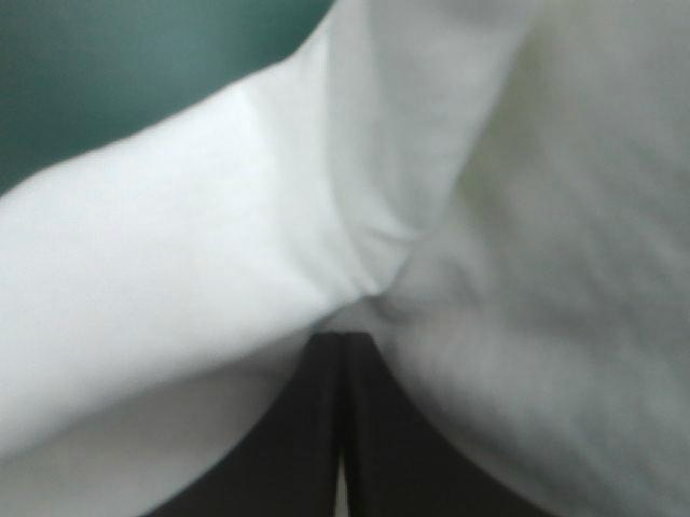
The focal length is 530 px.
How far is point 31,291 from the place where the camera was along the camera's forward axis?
4.20 inches

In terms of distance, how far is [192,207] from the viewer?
0.112 m

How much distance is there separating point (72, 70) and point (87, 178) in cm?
2.4

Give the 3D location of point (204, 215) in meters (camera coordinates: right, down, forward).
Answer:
(-0.029, -0.003, 0.112)

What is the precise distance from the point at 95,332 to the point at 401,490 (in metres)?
0.073

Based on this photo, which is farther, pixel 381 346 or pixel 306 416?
pixel 381 346

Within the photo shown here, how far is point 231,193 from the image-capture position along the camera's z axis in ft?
0.371

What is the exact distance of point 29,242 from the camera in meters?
0.107

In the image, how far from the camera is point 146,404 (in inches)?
4.66

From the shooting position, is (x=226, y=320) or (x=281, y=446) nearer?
(x=281, y=446)

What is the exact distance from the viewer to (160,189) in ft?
0.365

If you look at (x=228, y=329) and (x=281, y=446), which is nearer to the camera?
(x=281, y=446)

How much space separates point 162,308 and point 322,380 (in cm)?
3.9

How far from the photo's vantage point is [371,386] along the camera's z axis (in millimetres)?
92

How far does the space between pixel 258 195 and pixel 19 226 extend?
0.156ft

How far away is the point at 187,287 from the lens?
0.363 feet

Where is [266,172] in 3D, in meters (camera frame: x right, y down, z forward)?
(-0.016, -0.013, 0.115)

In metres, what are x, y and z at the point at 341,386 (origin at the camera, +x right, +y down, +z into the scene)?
(0.000, 0.028, 0.098)

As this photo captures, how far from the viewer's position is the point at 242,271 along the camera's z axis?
112 mm

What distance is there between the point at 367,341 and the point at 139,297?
0.047 meters
